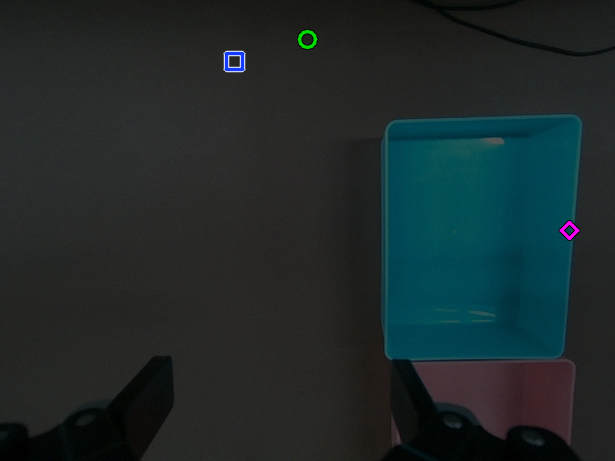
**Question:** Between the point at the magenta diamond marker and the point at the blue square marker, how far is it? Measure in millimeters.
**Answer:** The distance of the point at the blue square marker from the point at the magenta diamond marker is about 519mm.

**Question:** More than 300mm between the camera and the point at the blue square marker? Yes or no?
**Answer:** yes

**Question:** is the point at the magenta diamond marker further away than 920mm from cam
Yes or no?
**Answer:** no

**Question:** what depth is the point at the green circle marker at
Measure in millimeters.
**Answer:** Along the camera's viewing axis, the point at the green circle marker is 547mm out.

